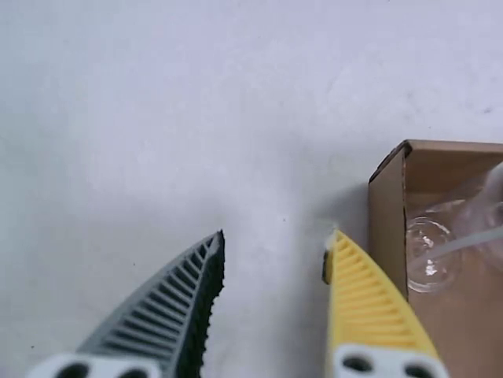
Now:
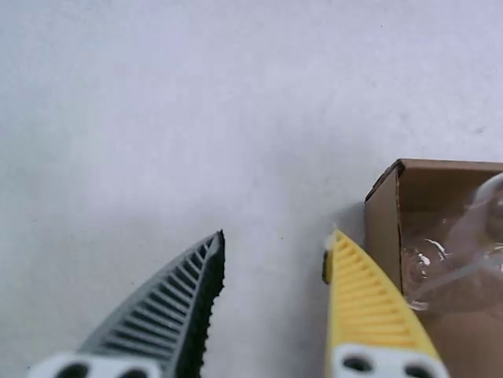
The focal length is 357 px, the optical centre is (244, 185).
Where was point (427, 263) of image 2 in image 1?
[431, 246]
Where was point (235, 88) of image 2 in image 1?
[236, 68]
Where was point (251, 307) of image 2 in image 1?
[253, 290]
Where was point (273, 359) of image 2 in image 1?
[275, 341]
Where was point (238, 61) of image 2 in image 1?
[239, 40]
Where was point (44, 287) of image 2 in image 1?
[46, 271]
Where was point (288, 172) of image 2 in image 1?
[291, 154]
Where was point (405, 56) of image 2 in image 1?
[412, 32]
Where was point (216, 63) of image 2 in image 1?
[216, 42]
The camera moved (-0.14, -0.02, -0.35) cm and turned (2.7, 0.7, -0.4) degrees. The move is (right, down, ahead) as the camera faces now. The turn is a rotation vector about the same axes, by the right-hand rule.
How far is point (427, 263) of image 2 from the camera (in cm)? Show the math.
In image 1: (431, 246)
Lens distortion: small
With the camera's turn undone = (431, 246) rotated by (-2.7, -0.7, 0.4) degrees = (427, 264)
Shift in y = 264 − 263 = 1 px, too small to triangulate
Depth by eye ≈ 18.4 cm
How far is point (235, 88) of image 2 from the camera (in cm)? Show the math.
In image 1: (236, 68)
Lens distortion: small
With the camera's turn undone = (236, 68) rotated by (-2.7, -0.7, 0.4) degrees = (233, 86)
Shift in x = 233 − 235 = -2 px, too small to triangulate
Depth by eye ≈ 22.7 cm
